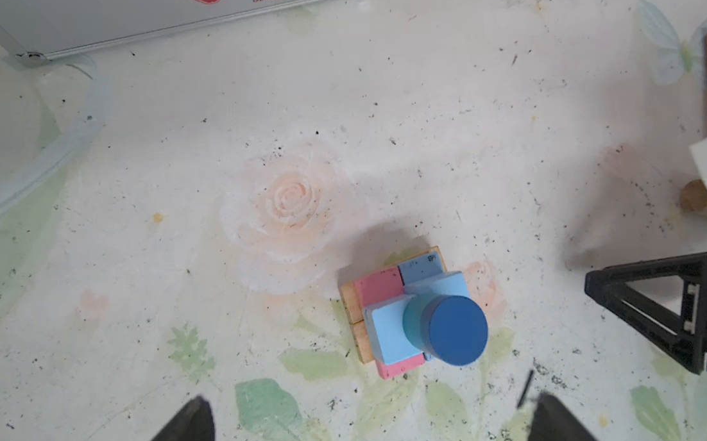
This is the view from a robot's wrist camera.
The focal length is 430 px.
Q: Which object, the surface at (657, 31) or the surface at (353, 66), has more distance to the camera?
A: Ranking the surface at (657, 31) and the surface at (353, 66) by depth, the farther comes out as the surface at (657, 31).
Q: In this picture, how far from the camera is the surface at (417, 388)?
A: Relative to the camera, the surface at (417, 388) sits at a depth of 308 millimeters.
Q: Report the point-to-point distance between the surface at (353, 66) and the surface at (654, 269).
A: distance from the surface at (353, 66) to the surface at (654, 269) is roughly 250 millimeters
